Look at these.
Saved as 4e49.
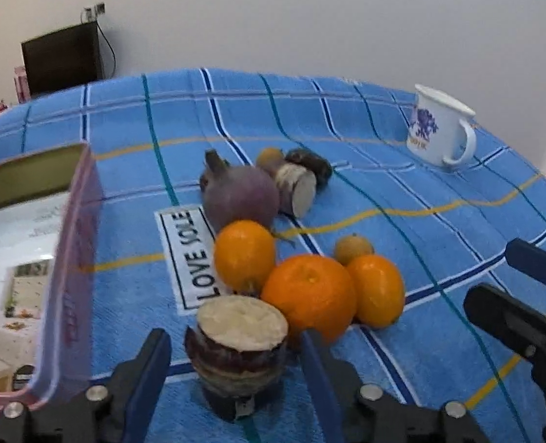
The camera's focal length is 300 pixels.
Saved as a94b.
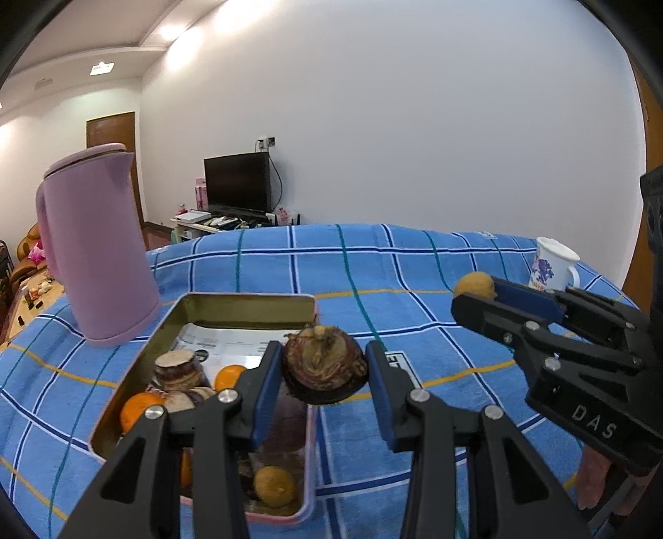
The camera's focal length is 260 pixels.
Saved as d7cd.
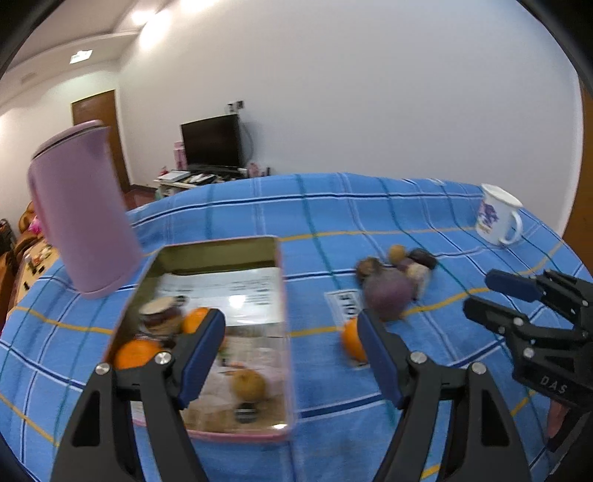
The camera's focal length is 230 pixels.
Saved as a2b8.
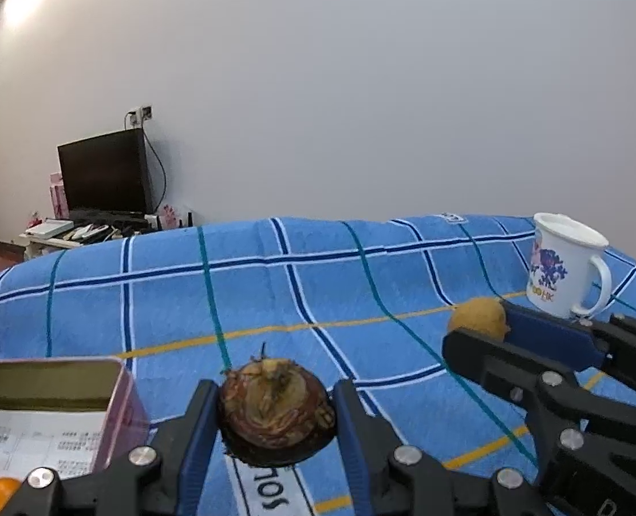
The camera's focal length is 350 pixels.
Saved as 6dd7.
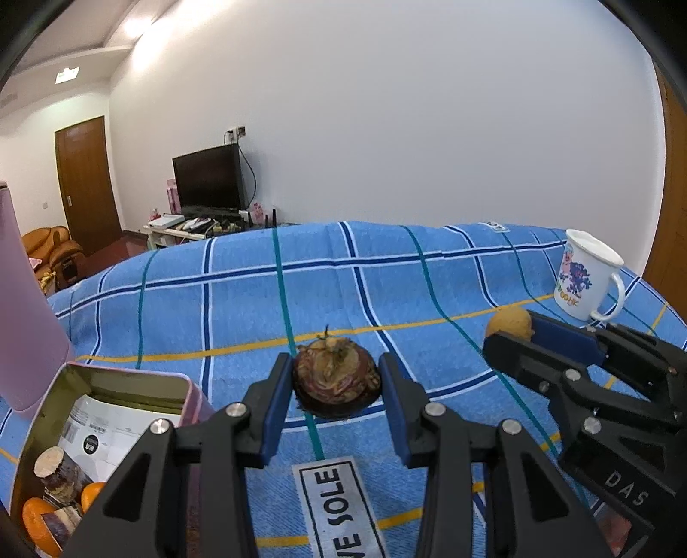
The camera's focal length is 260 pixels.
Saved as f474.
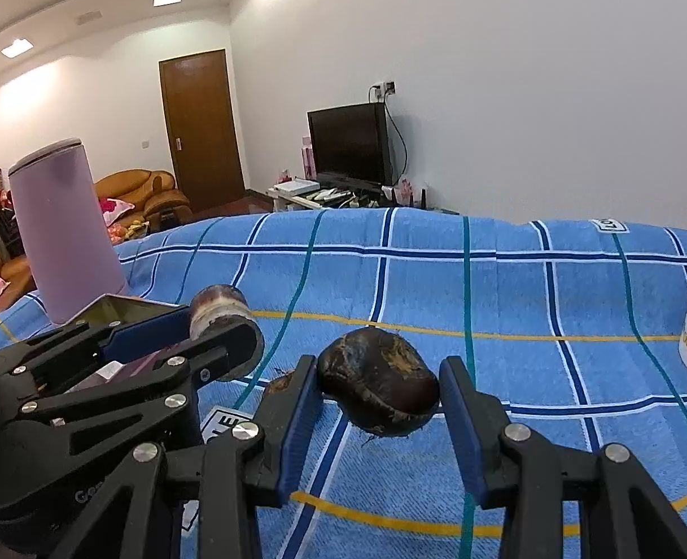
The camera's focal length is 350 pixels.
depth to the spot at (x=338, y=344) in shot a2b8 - 10.5 inches.
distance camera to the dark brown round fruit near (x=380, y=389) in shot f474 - 4.1 inches.
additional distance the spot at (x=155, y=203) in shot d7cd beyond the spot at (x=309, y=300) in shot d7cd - 4.9 inches.
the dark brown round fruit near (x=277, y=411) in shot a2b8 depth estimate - 3.8 inches.
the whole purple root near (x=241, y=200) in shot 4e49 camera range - 6.8 inches.
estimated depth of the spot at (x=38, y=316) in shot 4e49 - 4.8 inches.
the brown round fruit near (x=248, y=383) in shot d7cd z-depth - 5.4 inches.
